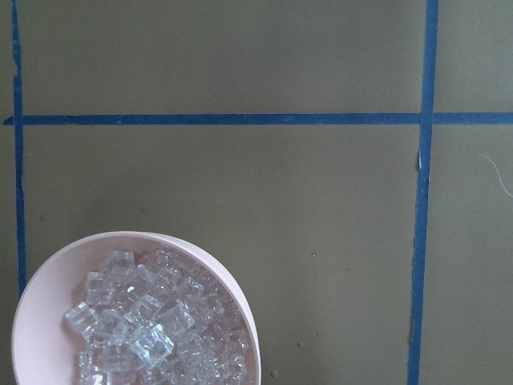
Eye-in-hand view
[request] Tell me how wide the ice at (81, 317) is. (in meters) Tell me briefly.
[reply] A grasp on the ice at (81, 317) requires a jaw opening of about 0.026 m.
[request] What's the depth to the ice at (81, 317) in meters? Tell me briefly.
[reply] The camera is separated from the ice at (81, 317) by 0.340 m.
